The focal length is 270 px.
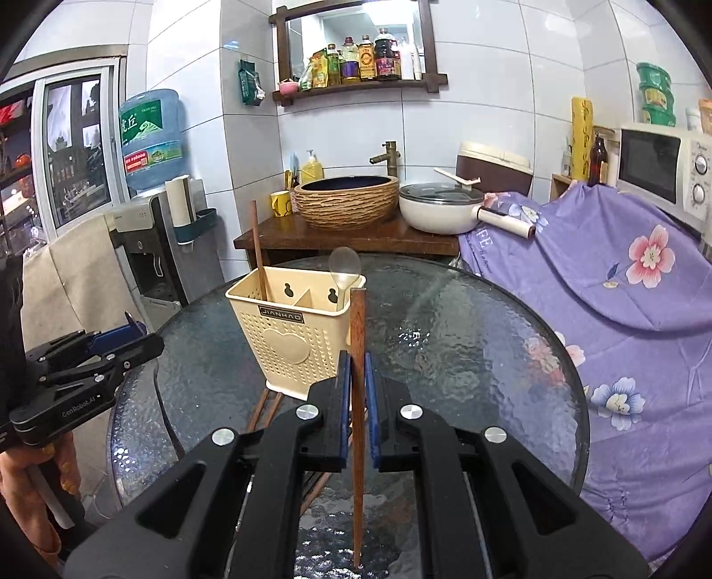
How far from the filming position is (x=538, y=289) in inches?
23.82

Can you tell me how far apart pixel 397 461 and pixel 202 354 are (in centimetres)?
46.3

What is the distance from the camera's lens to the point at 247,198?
102.3 centimetres

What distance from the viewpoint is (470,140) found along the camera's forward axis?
98.3 centimetres

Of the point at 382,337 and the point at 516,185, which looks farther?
the point at 516,185

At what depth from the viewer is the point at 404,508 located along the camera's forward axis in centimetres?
20.2

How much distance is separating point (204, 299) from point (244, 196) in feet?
1.906

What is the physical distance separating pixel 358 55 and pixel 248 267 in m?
1.022

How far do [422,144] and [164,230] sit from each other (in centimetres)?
108.7

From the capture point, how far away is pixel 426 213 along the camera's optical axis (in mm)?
767

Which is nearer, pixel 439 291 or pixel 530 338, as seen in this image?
pixel 530 338

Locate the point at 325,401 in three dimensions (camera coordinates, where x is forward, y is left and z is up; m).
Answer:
(0.083, 0.010, -0.037)

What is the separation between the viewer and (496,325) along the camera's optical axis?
1.421 ft

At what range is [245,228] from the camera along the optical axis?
1036 millimetres

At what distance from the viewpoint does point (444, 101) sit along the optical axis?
923mm

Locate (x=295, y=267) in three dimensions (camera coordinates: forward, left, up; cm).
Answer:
(69.5, 15.5, 5.3)

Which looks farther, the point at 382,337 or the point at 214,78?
the point at 214,78
